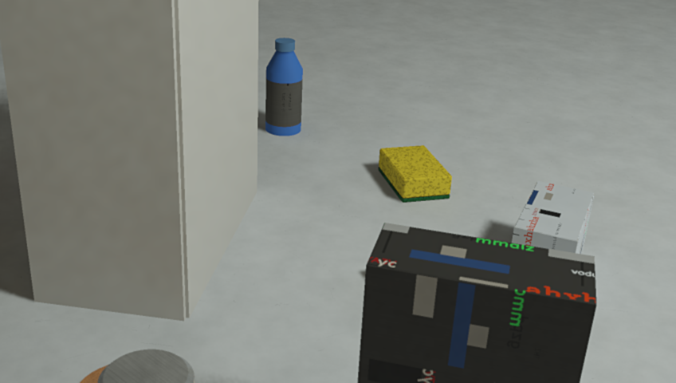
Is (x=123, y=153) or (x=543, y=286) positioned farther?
(x=123, y=153)

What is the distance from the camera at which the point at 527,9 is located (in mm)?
2096

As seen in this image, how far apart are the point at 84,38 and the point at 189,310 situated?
289mm

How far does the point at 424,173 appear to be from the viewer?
3.670ft

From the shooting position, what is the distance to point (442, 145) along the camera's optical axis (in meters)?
1.29

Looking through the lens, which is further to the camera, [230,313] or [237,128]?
[237,128]

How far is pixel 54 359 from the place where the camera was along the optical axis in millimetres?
790

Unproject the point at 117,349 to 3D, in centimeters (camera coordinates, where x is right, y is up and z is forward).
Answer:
(-21.0, -15.0, 80.9)

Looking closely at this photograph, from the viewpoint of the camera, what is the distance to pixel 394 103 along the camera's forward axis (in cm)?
145.2

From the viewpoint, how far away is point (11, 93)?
77.1 cm

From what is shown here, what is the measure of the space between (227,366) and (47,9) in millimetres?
358

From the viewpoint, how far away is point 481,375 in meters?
0.59

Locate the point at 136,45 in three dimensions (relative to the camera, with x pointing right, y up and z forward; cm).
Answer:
(-17.4, 12.7, 73.3)

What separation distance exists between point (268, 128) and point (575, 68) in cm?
70.7

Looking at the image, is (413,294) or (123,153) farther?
(123,153)

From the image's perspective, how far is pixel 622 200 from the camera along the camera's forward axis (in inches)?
45.39

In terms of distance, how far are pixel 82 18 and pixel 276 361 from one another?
0.36 m
